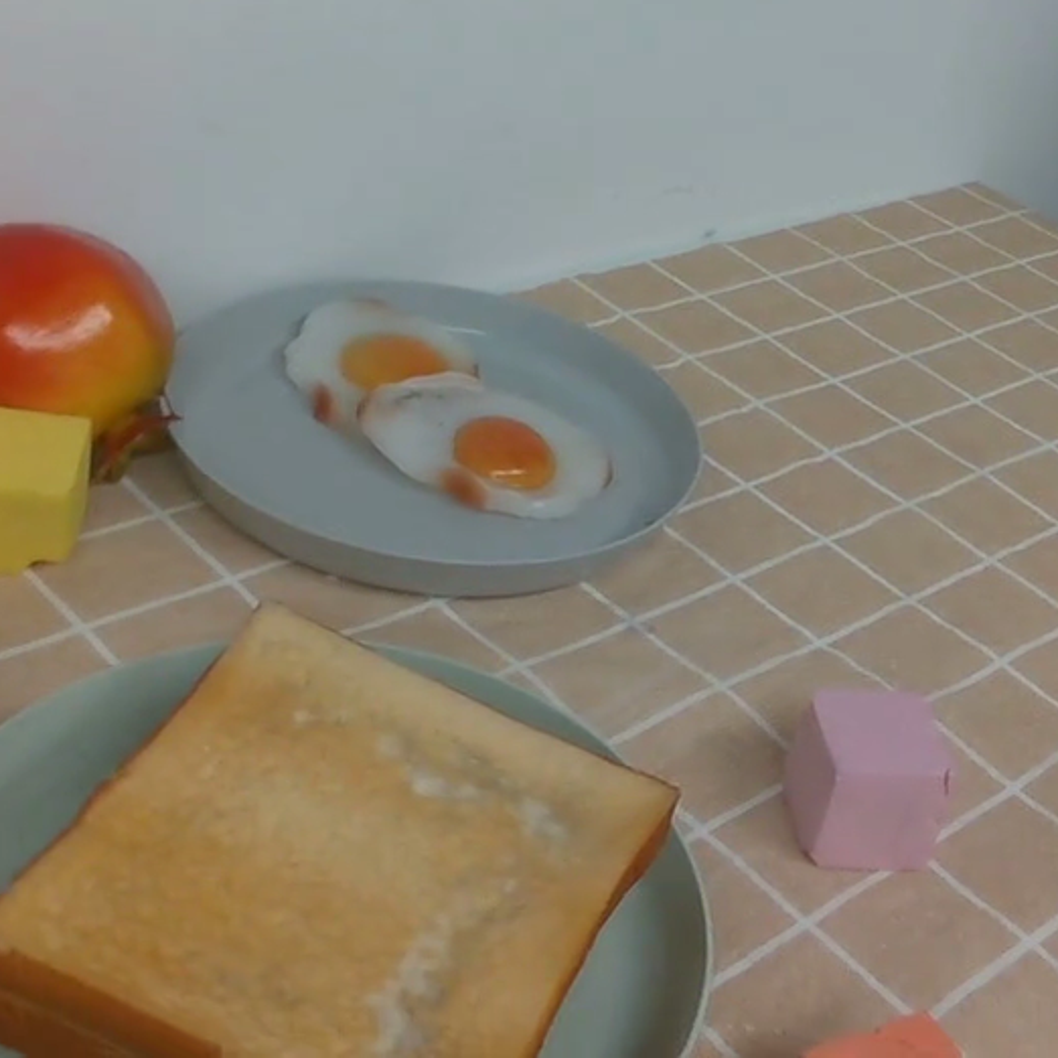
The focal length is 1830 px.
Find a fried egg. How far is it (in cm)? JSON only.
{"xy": [473, 442], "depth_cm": 65.8}
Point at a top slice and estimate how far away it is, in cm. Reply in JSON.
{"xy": [329, 888], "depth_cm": 41.7}
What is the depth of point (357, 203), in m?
0.693
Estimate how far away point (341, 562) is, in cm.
59.8
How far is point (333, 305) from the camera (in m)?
0.694
